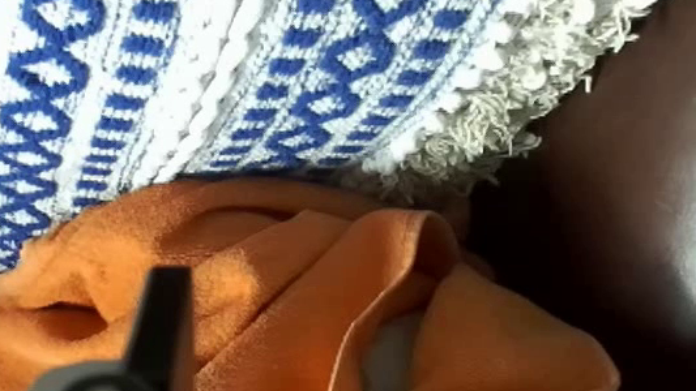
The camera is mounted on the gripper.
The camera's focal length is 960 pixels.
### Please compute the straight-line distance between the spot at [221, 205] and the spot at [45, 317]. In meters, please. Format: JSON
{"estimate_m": 0.162}

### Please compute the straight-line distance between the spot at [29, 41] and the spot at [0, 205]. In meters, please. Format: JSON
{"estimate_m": 0.181}

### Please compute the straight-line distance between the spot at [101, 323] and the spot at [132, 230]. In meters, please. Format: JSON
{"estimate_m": 0.085}

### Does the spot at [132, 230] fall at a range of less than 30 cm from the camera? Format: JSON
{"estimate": false}

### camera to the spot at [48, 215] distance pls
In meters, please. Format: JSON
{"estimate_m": 0.593}

